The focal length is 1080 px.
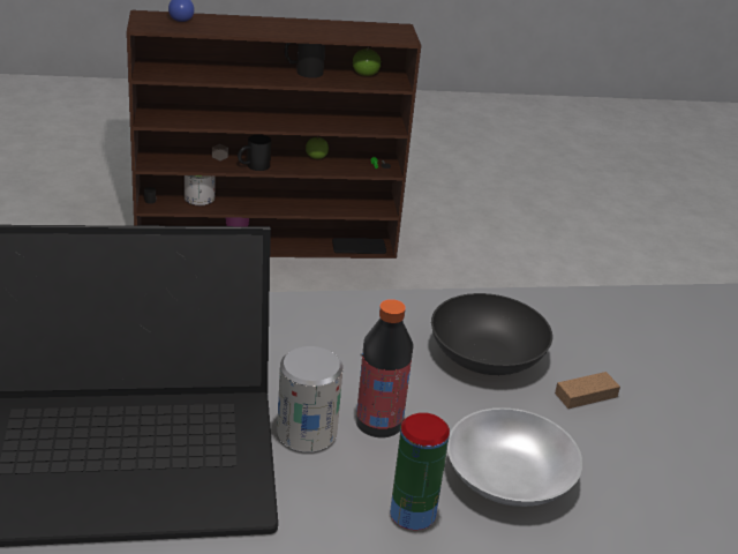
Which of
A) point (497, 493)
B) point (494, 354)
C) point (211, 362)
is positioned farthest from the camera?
point (494, 354)

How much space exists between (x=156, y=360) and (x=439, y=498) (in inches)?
15.24

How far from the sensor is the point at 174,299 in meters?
1.33

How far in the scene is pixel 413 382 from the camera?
143.7 centimetres

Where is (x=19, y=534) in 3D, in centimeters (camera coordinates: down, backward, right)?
(27.0, -115.0, -36.7)

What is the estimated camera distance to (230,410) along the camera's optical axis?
1.34m

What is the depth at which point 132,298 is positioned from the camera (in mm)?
1319

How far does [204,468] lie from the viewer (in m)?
1.25

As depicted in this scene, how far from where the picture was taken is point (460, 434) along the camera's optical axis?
4.320 ft

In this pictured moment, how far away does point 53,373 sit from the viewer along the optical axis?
1329 mm

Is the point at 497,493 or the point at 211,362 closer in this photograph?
the point at 497,493

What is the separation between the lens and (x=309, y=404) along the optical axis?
1.26m

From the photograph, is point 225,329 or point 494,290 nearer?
point 225,329

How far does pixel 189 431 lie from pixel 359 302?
0.37 m

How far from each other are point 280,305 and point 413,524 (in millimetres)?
463

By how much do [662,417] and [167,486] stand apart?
25.45 inches

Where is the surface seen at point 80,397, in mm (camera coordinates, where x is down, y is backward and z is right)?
(148, -1341, -354)

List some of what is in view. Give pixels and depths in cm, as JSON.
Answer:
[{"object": "bowl", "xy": [490, 332], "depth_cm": 153.8}, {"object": "can", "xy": [419, 470], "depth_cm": 116.1}, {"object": "laptop", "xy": [117, 386], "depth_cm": 134.5}]
